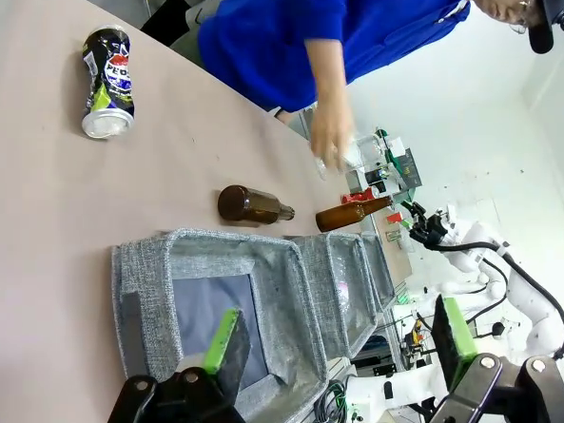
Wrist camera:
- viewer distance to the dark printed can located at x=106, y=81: 30.9 cm
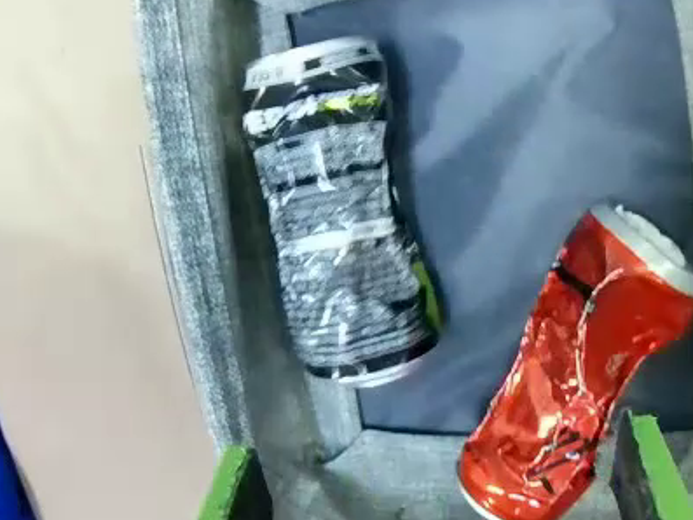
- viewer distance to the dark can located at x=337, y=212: 24.2 cm
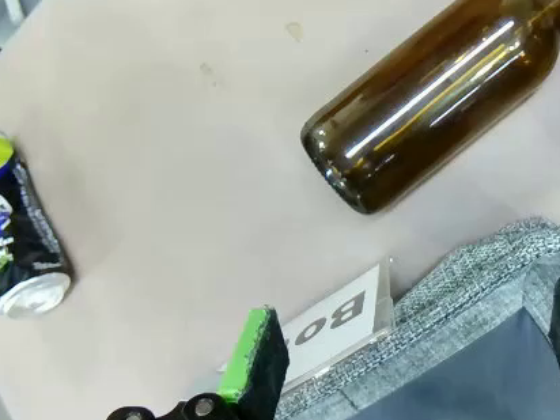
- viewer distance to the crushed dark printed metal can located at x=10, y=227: 29.3 cm
